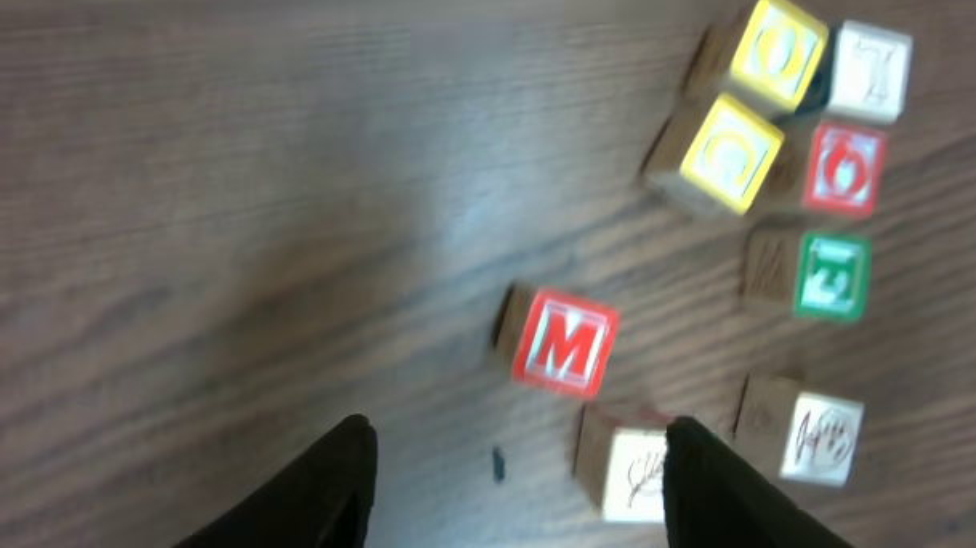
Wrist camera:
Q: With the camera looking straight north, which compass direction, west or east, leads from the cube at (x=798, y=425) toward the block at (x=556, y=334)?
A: west
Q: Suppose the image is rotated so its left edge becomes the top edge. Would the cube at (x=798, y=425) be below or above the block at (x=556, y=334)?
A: below
